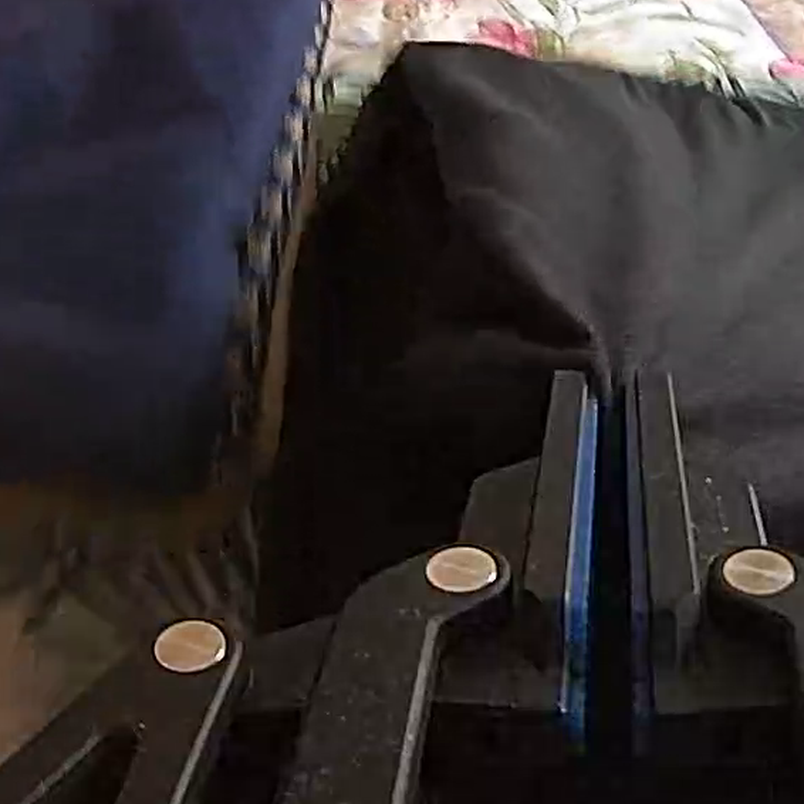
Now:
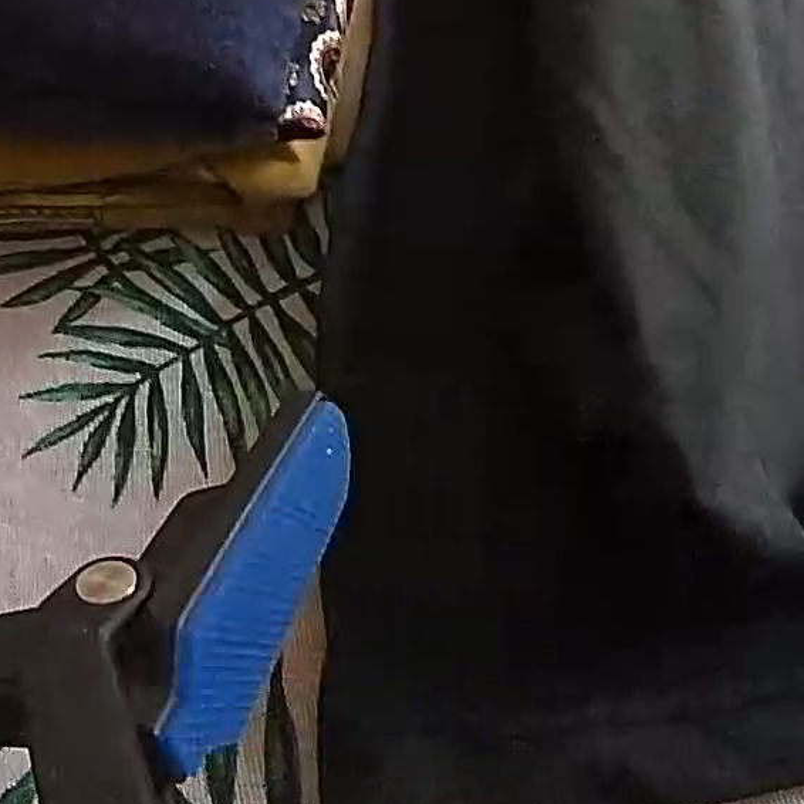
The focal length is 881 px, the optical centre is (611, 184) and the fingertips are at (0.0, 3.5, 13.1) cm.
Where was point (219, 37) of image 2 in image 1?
[148, 425]
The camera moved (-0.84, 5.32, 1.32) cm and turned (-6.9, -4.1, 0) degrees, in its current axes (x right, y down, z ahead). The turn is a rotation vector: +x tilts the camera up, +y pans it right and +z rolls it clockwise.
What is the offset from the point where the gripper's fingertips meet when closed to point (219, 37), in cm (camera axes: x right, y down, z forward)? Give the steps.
Match in image 1: (148, 425)
Lens distortion: too large to triangulate
Estimated depth: about 14.0 cm
Right of the camera: about -6.8 cm
Down from the camera: about -2.5 cm
From the fingertips = (right, down, depth) - fingertips = (-6.8, -2.5, 14.0) - (0.0, 3.5, 13.1) = (-6.8, -6.0, 0.9) cm
Between the fingers? no
